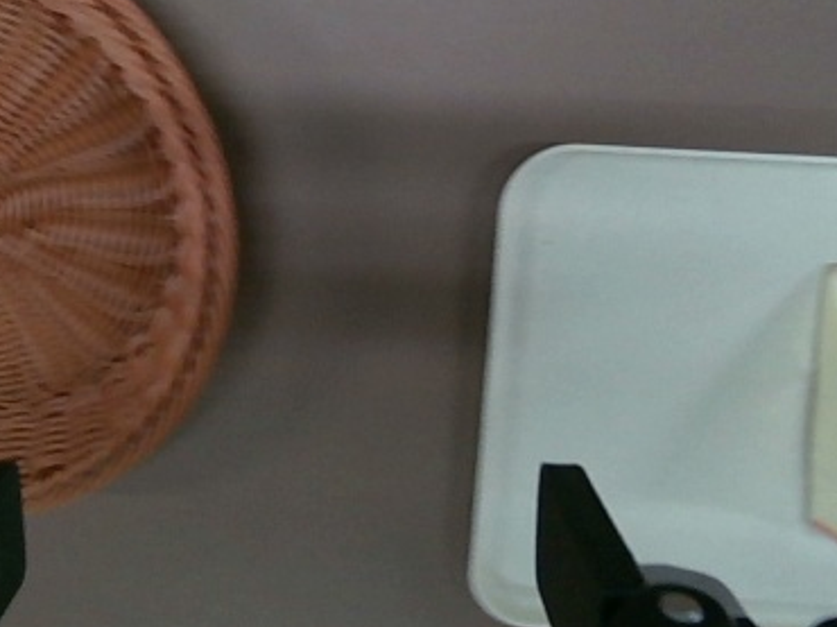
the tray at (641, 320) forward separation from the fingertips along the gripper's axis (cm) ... 26.7
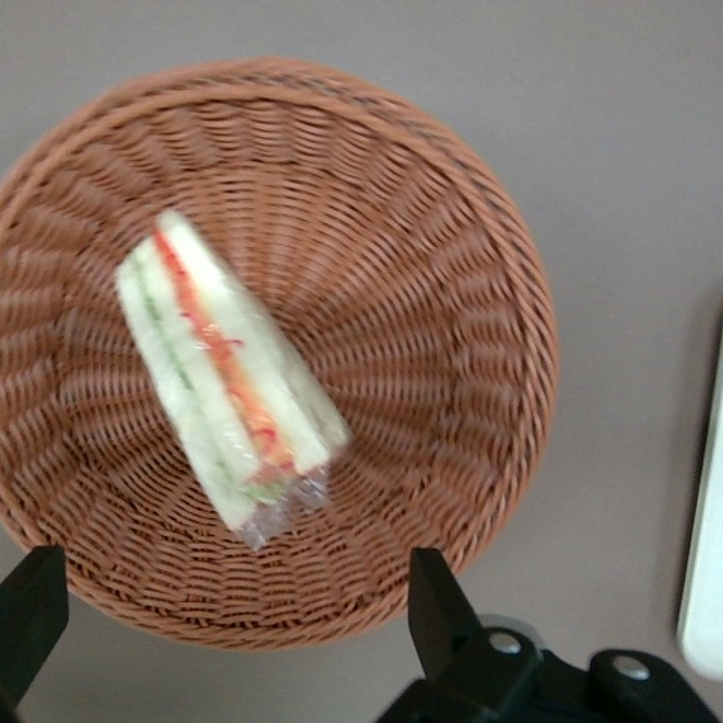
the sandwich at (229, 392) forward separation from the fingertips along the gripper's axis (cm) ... 7.3
